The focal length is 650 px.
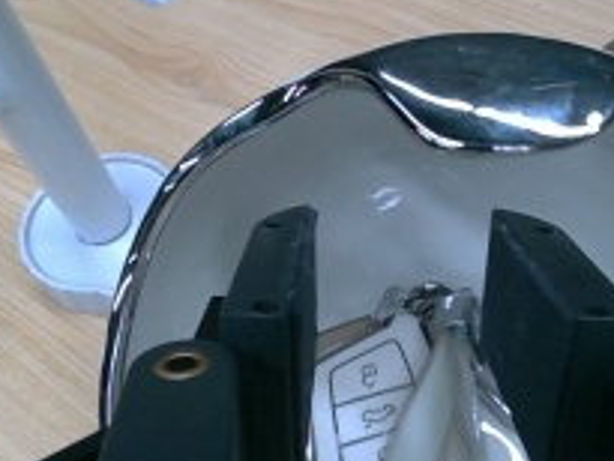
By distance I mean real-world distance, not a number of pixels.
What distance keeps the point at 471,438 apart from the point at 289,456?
0.083 m

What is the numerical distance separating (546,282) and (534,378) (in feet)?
0.043

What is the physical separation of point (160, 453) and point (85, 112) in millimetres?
246

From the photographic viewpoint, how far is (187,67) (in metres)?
0.289

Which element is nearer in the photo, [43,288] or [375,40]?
[43,288]

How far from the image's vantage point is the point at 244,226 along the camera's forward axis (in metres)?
0.140

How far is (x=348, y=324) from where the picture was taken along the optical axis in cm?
17.3

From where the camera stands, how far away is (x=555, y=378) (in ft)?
0.253

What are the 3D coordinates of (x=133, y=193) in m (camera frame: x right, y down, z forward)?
(-0.062, -0.013, 0.237)

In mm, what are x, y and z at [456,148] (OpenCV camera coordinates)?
(24, -13, 101)

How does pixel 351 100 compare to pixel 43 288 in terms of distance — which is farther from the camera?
pixel 43 288

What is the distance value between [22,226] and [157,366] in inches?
7.04

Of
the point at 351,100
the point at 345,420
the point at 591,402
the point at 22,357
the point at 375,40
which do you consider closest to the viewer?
the point at 591,402

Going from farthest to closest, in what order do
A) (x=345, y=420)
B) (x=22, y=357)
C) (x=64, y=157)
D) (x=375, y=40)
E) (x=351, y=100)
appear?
1. (x=375, y=40)
2. (x=22, y=357)
3. (x=64, y=157)
4. (x=345, y=420)
5. (x=351, y=100)

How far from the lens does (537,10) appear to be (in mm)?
282

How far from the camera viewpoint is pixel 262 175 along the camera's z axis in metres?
0.136

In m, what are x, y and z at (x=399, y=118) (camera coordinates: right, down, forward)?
(0.015, -0.018, 0.107)

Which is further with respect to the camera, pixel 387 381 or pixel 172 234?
pixel 387 381

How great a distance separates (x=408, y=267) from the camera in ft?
0.555

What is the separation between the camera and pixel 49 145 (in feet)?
0.620

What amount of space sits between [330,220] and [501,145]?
0.065 m

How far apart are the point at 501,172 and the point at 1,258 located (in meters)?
0.186

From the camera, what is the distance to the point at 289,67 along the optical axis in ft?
0.923
